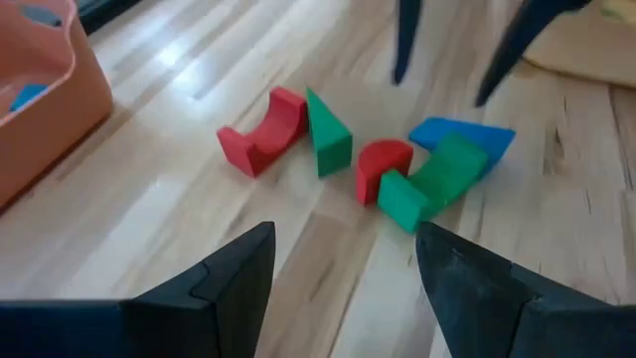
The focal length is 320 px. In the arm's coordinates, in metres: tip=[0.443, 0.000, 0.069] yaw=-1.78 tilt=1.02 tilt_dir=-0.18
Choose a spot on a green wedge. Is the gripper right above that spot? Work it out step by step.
Green wedge: pixel (328, 133)
Spot straight below the gripper: (346, 308)
Gap right in the image ≈ -0.007 m
Gap up in the image ≈ 0.098 m
Image right, in the arm's axes = (cos(yaw), sin(yaw)) = (cos(-1.78), sin(-1.78)) = (-0.208, -0.978)
Image up, in the arm's axes = (-sin(yaw), cos(yaw)) = (0.978, -0.208)
Move = gap right × image right + gap up × image up = -0.007 × (-0.208, -0.978) + 0.098 × (0.978, -0.208) = (0.097, -0.014) m
Goal = tip + move = (0.443, 0.000) + (0.097, -0.014) = (0.540, -0.014) m
Distance to move = √(0.097² + (-0.014)²) = 0.098 m
Lined up (within 0.02 m)? 0.098 ≥ 0.02, so no
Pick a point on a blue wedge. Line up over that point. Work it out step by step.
Blue wedge: pixel (489, 138)
Spot straight below the gripper: (346, 308)
Gap right in the image ≈ 0.095 m
Gap up in the image ≈ 0.096 m
Image right, in the arm's axes = (cos(yaw), sin(yaw)) = (cos(-1.78), sin(-1.78)) = (-0.208, -0.978)
Image up, in the arm's axes = (-sin(yaw), cos(yaw)) = (0.978, -0.208)
Move = gap right × image right + gap up × image up = 0.095 × (-0.208, -0.978) + 0.096 × (0.978, -0.208) = (0.074, -0.113) m
Goal = tip + move = (0.443, 0.000) + (0.074, -0.113) = (0.517, -0.113) m
Distance to move = √(0.074² + (-0.113)²) = 0.135 m
Lined up already (within 0.02 m)? 0.135 ≥ 0.02, so no
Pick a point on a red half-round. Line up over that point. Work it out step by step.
Red half-round: pixel (381, 163)
Spot straight below the gripper: (346, 308)
Gap right in the image ≈ 0.022 m
Gap up in the image ≈ 0.072 m
Image right, in the arm's axes = (cos(yaw), sin(yaw)) = (cos(-1.78), sin(-1.78)) = (-0.208, -0.978)
Image up, in the arm's axes = (-sin(yaw), cos(yaw)) = (0.978, -0.208)
Move = gap right × image right + gap up × image up = 0.022 × (-0.208, -0.978) + 0.072 × (0.978, -0.208) = (0.066, -0.036) m
Goal = tip + move = (0.443, 0.000) + (0.066, -0.036) = (0.509, -0.036) m
Distance to move = √(0.066² + (-0.036)²) = 0.075 m
Lined up already (within 0.02 m)? 0.075 ≥ 0.02, so no
